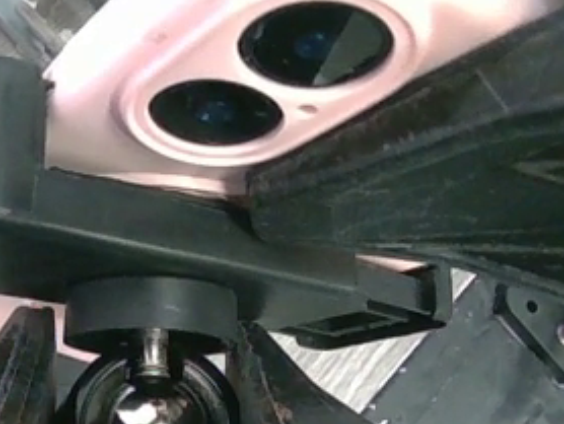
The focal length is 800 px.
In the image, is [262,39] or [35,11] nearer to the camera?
[262,39]

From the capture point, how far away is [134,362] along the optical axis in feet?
0.37

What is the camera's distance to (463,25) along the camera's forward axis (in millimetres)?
87

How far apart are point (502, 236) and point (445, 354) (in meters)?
0.26

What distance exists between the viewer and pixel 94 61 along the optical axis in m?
0.09

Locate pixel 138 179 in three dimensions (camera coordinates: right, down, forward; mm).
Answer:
(-20, -4, 109)

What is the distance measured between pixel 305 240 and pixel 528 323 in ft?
0.93

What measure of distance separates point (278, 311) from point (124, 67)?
5.7 cm

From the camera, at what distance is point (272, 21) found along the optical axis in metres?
0.08

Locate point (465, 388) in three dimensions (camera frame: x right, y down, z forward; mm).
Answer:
(78, 77, 356)

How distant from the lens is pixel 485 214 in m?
0.10

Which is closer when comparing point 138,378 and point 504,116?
point 504,116

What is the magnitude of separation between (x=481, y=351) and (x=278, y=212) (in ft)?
0.91

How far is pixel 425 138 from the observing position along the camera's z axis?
0.09 m

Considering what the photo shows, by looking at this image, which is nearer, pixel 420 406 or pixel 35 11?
pixel 35 11

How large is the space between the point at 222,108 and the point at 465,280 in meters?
0.29

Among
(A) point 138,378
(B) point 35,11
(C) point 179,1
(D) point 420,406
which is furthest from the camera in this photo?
(D) point 420,406

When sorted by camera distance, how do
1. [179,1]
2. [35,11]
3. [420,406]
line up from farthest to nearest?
[420,406] > [35,11] > [179,1]

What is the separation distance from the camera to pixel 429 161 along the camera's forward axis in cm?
9.2

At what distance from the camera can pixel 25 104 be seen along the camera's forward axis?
9.7 centimetres

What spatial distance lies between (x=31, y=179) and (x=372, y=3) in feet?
0.15

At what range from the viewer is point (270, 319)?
0.14 metres

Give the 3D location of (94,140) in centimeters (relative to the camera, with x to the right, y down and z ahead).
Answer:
(-2.4, -0.9, 10.2)
